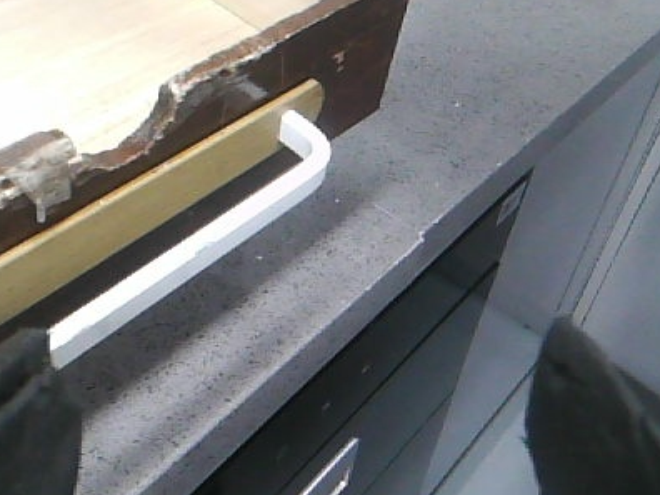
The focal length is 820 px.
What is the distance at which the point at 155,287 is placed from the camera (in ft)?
0.84

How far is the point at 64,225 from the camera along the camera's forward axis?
253mm

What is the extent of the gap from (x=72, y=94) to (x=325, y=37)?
0.394ft

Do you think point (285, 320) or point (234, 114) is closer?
point (234, 114)

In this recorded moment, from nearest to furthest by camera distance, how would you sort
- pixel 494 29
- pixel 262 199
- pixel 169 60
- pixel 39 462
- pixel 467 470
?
pixel 39 462 < pixel 262 199 < pixel 169 60 < pixel 494 29 < pixel 467 470

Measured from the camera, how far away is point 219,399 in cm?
40.0

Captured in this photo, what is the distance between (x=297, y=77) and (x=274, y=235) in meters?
0.17

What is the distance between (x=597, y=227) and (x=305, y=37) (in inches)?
36.97

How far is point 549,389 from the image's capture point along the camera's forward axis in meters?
0.10

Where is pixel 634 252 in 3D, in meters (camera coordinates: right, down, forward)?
(0.448, 0.006, 1.223)

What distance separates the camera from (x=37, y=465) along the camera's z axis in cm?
9.4

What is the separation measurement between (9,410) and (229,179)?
227 mm

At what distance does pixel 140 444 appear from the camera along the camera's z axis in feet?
1.24

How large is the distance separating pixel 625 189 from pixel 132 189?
1.00 m

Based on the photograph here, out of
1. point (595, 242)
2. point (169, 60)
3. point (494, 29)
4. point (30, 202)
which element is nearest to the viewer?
point (30, 202)

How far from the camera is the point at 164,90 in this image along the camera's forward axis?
26.9 centimetres

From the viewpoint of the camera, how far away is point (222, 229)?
0.27 meters

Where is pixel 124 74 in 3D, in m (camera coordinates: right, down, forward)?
(-0.095, -0.080, 0.371)

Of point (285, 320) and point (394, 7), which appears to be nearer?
point (394, 7)

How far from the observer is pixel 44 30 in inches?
15.18

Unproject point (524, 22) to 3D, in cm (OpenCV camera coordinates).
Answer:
(16.1, -18.7, 67.6)

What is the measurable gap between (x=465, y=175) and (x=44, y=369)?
45.9cm

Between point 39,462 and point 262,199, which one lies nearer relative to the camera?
point 39,462
